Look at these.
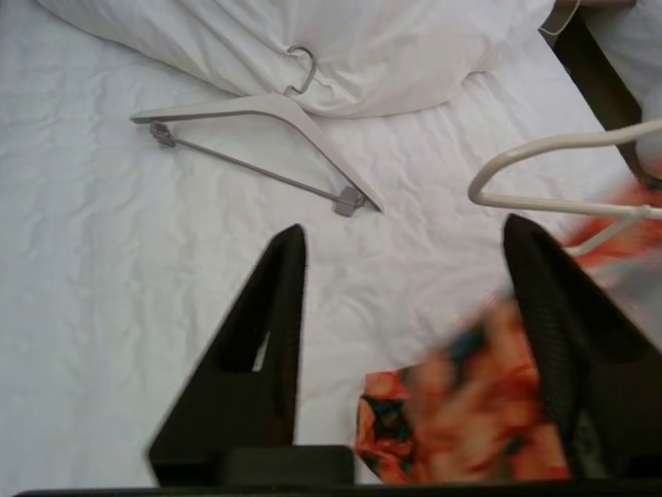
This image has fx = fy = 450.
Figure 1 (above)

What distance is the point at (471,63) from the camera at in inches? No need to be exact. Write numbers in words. Thirty-four inches
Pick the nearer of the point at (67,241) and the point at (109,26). The point at (67,241)
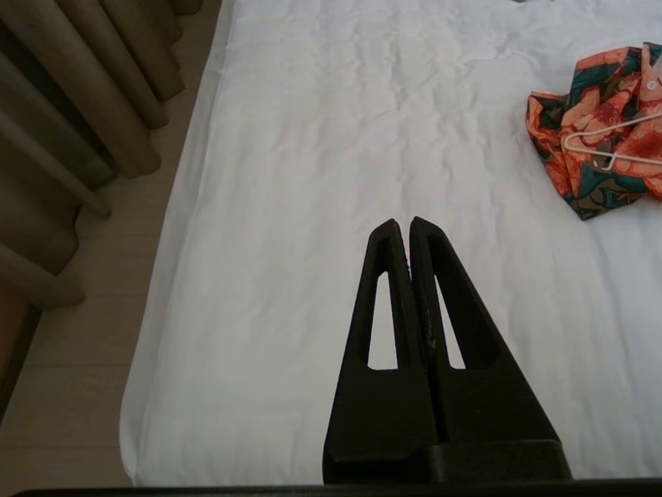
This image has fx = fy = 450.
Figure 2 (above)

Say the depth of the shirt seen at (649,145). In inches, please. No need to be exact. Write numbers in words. Twenty-two inches
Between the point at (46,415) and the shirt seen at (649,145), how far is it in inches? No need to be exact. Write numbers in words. Fifty-five inches
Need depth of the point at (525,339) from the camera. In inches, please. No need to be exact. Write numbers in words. Twenty inches
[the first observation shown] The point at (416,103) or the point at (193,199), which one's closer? The point at (193,199)
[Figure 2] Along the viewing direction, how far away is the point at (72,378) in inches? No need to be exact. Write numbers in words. Forty-seven inches
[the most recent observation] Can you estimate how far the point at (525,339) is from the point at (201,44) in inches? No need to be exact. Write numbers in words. Seventy-two inches
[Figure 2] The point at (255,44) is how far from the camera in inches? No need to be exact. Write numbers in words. Thirty-four inches
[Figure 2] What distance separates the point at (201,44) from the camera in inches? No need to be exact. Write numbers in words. Seventy-five inches
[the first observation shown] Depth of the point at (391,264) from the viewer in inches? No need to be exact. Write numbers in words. Twenty-seven inches
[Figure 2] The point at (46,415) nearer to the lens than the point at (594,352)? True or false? False
